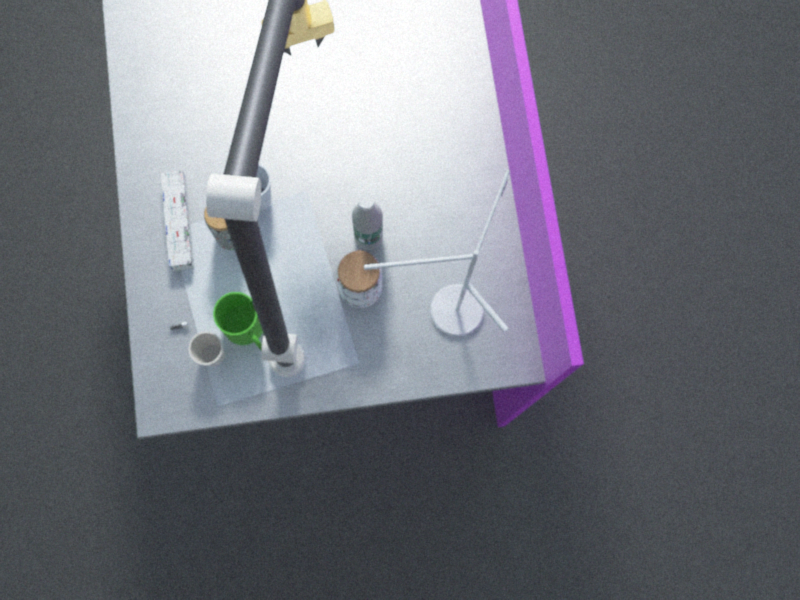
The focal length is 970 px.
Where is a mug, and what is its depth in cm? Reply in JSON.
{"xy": [238, 319], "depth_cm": 194.5}
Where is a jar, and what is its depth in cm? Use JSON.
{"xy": [358, 280], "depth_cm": 183.1}
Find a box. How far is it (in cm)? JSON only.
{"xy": [177, 220], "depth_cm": 195.4}
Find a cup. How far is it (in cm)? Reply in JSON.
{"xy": [206, 349], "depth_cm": 193.1}
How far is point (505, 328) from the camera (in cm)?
170.4
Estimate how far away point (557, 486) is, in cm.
273.7
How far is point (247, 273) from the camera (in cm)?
139.5
